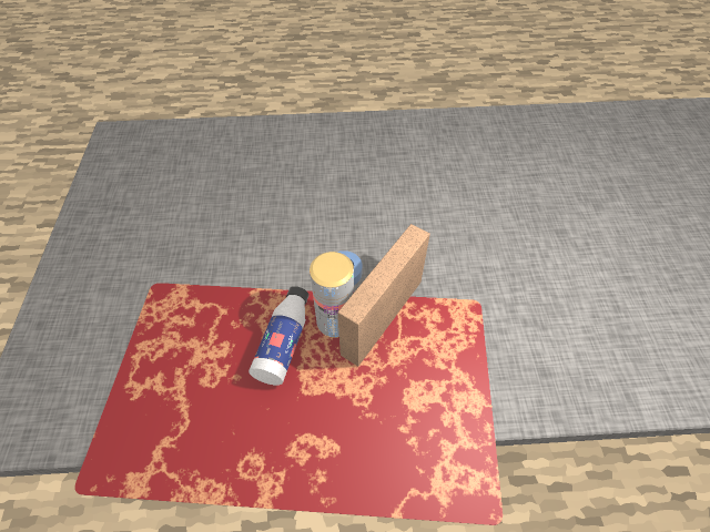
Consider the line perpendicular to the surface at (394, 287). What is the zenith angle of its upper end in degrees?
about 89 deg
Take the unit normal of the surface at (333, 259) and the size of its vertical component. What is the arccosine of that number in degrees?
about 0 deg
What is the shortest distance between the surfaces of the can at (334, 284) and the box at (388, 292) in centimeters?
about 1.0 centimetres
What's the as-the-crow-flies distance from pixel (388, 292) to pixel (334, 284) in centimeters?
about 7.4 centimetres
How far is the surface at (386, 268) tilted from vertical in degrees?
about 90 deg
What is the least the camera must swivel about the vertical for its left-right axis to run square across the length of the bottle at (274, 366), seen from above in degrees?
about 15 deg
